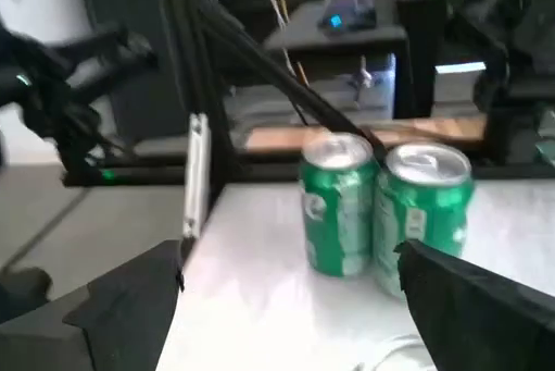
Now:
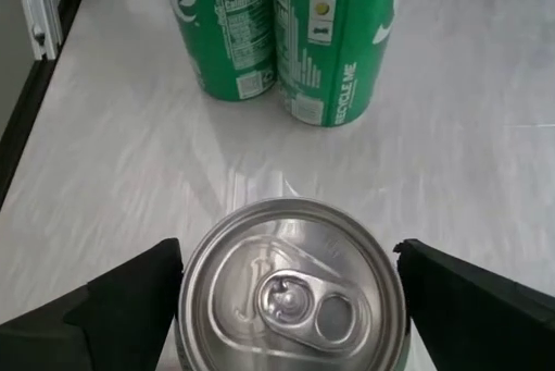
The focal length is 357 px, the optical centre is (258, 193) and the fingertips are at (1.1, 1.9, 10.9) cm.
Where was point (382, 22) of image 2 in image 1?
[460, 227]
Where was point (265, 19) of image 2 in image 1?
[367, 220]
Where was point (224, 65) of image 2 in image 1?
[335, 248]
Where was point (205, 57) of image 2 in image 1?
[321, 241]
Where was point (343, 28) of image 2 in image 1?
[432, 229]
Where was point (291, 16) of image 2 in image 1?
[392, 219]
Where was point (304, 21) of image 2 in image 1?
[402, 222]
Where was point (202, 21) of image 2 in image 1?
[325, 217]
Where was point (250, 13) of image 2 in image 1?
[359, 215]
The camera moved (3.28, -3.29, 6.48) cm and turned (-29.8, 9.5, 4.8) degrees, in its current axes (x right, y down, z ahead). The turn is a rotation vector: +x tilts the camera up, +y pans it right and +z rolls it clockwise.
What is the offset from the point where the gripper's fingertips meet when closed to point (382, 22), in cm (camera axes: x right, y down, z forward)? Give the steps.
Same point in image 1: (460, 227)
Lens distortion: small
Without the rotation = (460, 227) rotated by (29.8, -9.5, -4.8) degrees = (397, 20)
Disparity in x = 397 − 382 = 15 px
Pixels from centre = 397 − 258 = 139 px
Depth = (focal length × move right − pixels from centre × move ahead) / disparity = (357 × 3.28 − 139 × 6.48) / 15 = (1170.96 − 900.72) / 15 = 270.24 / 15 = 18.0 cm
Right of the camera ≈ 6.3 cm
Down from the camera ≈ -8.7 cm
Offset = (right, down, depth) − fingertips = (6.3, -8.7, 18.0) − (1.1, 1.9, 10.9) = (5.2, -10.6, 7.1) cm
Would the fingertips close on that exact spot? no
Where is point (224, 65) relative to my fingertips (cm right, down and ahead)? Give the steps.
Same point in image 1: (335, 248)
Lens distortion: small
Without the rotation = (335, 248) rotated by (29.8, -9.5, -4.8) degrees = (273, 52)
Disparity in x = 273 − 224 = 49 px
Pixels from centre = 273 − 258 = 15 px
Depth = (focal length × move right − pixels from centre × move ahead) / disparity = (357 × 3.28 − 15 × 6.48) / 49 = (1170.96 − 97.2) / 49 = 1073.76 / 49 = 21.9 cm
Right of the camera = (x − centre x) × depth / focal length = (224 − 258) × 21.9 / 357 = -2.1 cm
Down from the camera = (y − centre y) × depth / focal length = (65 − 193) × 21.9 / 357 = -7.9 cm
Offset = (right, down, depth) − fingertips = (-2.1, -7.9, 21.9) − (1.1, 1.9, 10.9) = (-3.2, -9.8, 11.0) cm
Would the fingertips close on that exact spot? no
